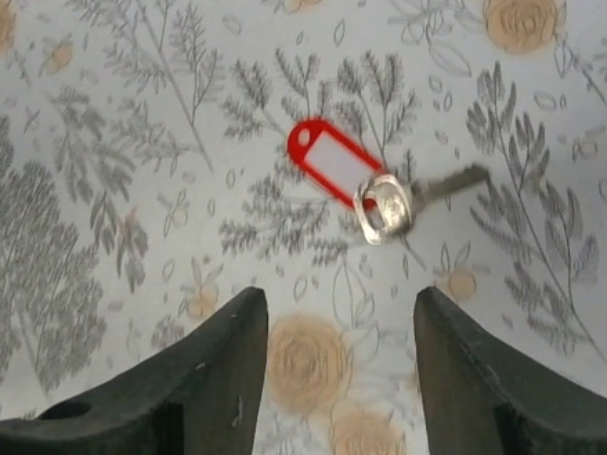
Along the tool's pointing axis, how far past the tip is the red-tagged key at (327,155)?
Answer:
9.7cm.
